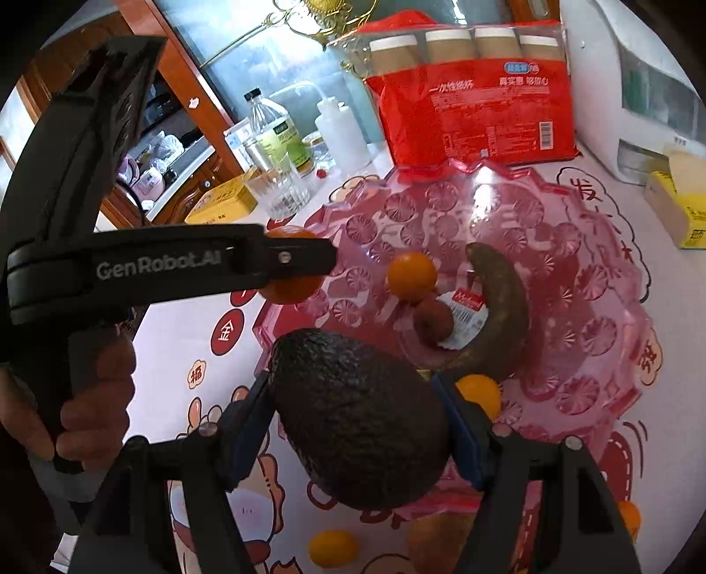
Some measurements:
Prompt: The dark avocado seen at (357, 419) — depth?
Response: approximately 7cm

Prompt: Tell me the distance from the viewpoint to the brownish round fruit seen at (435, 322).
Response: approximately 19cm

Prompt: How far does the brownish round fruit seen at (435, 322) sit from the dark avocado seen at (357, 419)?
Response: approximately 13cm

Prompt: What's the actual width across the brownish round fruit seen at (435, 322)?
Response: approximately 3cm

